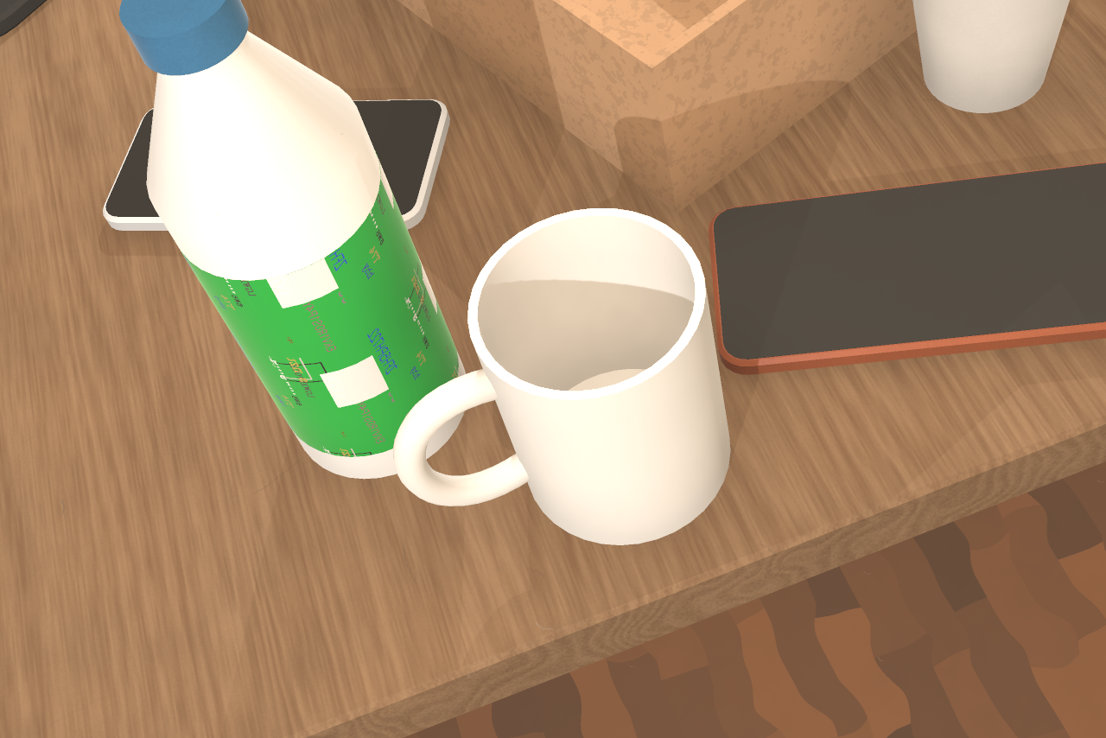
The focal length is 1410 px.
1. Between the mug @ x=584, y=335 and the bottle @ x=291, y=232, what's the distance?
About 123 mm
2. i need the depth for the mug @ x=584, y=335
About 479 mm
3. How far does the camera sit from the bottle @ x=291, y=232?
About 393 mm
4. Does pixel x=642, y=219 fall at a range of less than 600 mm from the camera? Return a boolean.
True
5. Would you say pixel x=786, y=435 lies more than 200 mm from where the camera is? Return a boolean.
True
6. What's the camera depth reading for pixel x=45, y=18?
About 686 mm
7. Please report the distance between the lens and pixel x=494, y=409.
About 503 mm
8. Checking: how far is pixel x=109, y=409 from my camera right now?
About 536 mm
